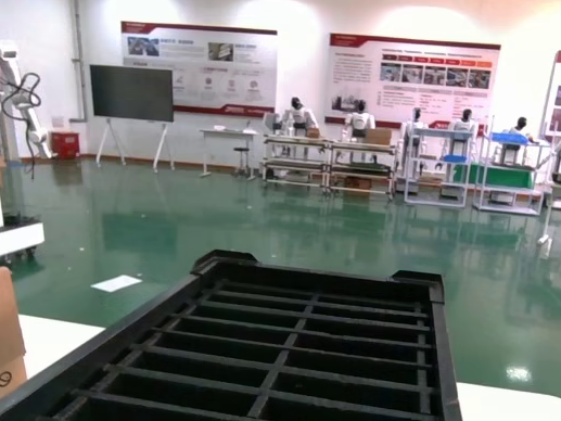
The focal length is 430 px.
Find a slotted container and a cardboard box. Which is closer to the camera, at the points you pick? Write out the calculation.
Slotted container: at (298, 355), depth ≈ 43.0 cm
Cardboard box: at (7, 334), depth ≈ 49.6 cm
Comparison: 43.0 < 49.6
Answer: slotted container
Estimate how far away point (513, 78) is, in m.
6.023
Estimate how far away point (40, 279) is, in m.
2.624
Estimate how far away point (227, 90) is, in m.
6.465
